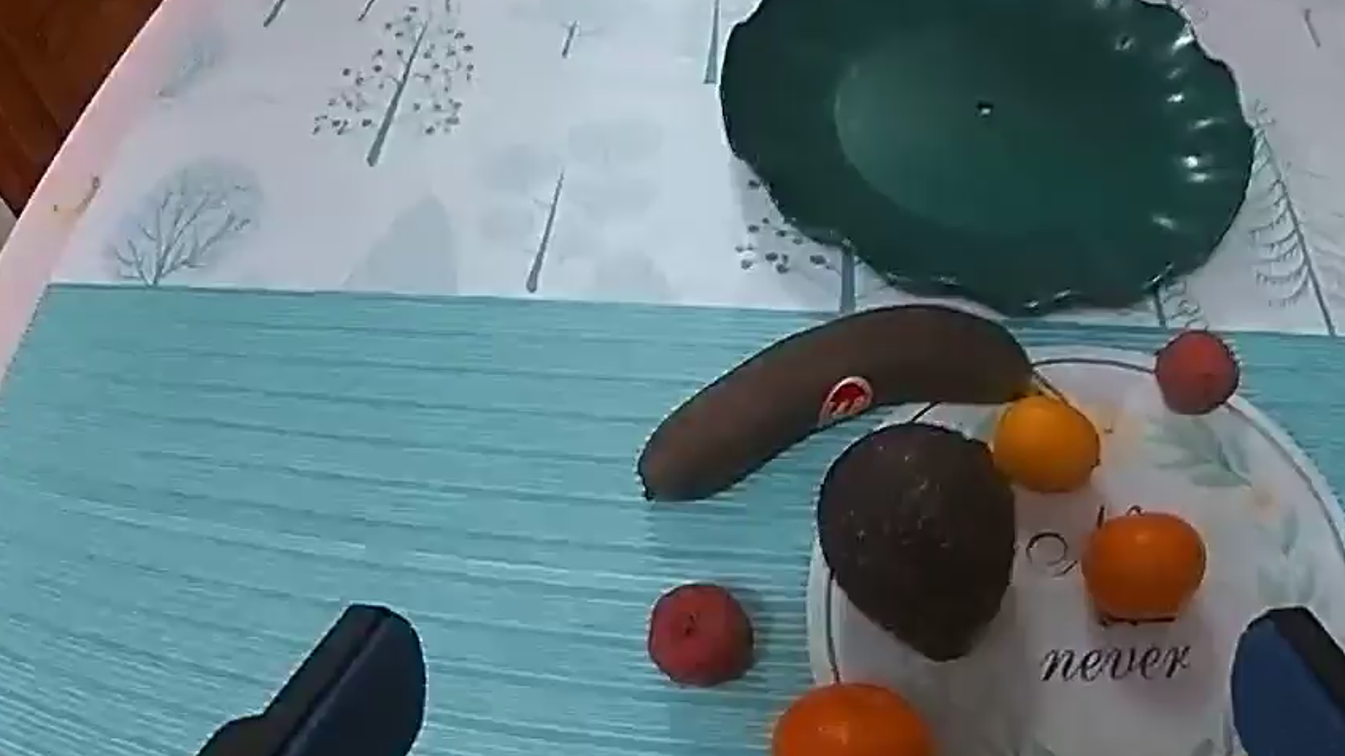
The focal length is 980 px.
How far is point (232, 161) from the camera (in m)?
0.433
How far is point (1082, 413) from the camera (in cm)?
32.9
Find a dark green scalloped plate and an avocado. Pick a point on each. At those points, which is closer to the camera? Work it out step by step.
Dark green scalloped plate: pixel (1012, 135), depth ≈ 43.2 cm
Avocado: pixel (915, 515), depth ≈ 27.4 cm
Depths: 27.4 < 43.2
Closer to the camera: avocado
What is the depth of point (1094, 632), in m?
0.309
